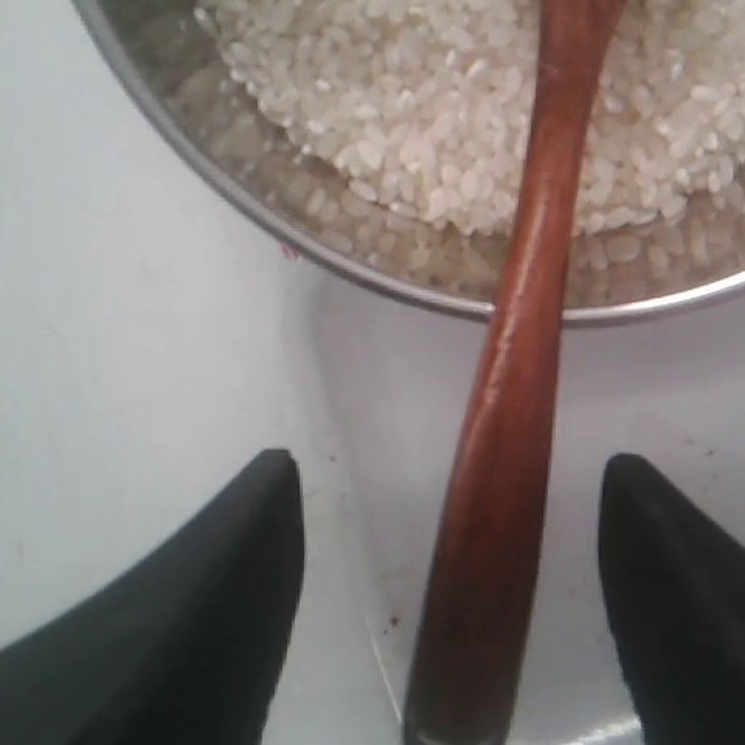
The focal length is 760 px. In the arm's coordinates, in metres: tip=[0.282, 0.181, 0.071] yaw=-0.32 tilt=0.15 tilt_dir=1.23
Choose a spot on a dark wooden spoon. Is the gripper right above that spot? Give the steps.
Dark wooden spoon: at (485, 565)
Going straight down, the gripper lands at: (446, 539)
Offset right in the picture: about 0.004 m
Offset up in the picture: about 0.006 m, after correcting for the viewing angle (in raw pixels, the point is below the landing spot)
Picture right, in the arm's axes = (cos(yaw), sin(yaw)) = (cos(-0.32), sin(-0.32)) = (0.949, -0.315)
Picture up, in the arm's axes = (-sin(yaw), cos(yaw)) = (0.315, 0.949)
Move = offset right * picture right + offset up * picture up = 0.004 * (0.949, -0.315) + 0.006 * (0.315, 0.949) = (0.006, 0.004) m
New position = tip + move = (0.282, 0.181) + (0.006, 0.004) = (0.288, 0.185) m
Length of the move = sqrt(0.006^2 + 0.004^2) = 0.007 m
Lined up (within 0.02 m)? 0.007 < 0.02, so yes
